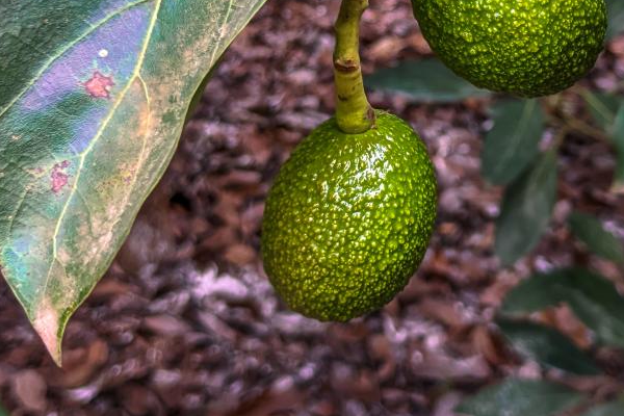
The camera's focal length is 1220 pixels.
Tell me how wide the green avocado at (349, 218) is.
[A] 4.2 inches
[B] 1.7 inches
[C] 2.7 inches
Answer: [B] 1.7 inches
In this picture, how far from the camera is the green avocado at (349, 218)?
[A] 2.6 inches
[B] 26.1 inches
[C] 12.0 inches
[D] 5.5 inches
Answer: [C] 12.0 inches
